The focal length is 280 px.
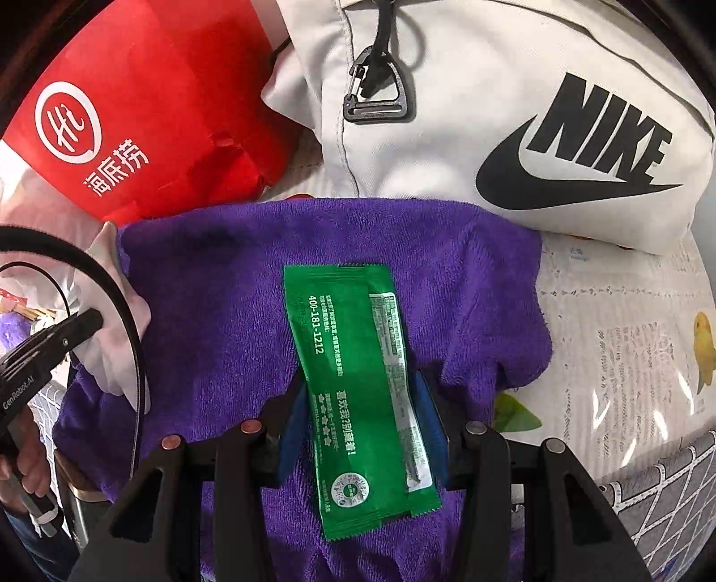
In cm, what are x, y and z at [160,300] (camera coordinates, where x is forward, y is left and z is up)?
(16.8, 15.5, 0.3)

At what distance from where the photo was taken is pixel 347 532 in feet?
0.312

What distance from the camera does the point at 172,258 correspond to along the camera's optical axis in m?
0.174

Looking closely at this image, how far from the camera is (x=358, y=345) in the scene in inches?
4.72

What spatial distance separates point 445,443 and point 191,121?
0.195 meters

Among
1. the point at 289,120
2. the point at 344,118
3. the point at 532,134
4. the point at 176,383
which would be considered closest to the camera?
the point at 532,134

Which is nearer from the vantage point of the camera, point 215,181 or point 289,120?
point 215,181

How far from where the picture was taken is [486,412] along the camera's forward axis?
90mm

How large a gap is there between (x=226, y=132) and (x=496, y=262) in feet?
0.546

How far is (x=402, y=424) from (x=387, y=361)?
0.031 metres

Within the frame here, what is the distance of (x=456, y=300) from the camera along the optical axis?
0.113 metres

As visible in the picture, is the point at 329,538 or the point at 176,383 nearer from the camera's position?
the point at 329,538

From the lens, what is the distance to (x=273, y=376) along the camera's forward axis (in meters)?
0.137

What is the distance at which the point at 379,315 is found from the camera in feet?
0.437

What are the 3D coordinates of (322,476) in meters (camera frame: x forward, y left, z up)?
(0.107, 0.019, -0.078)

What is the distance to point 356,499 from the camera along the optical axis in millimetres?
103

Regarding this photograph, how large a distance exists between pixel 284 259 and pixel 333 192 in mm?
66

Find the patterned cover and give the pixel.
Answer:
(627, 340)
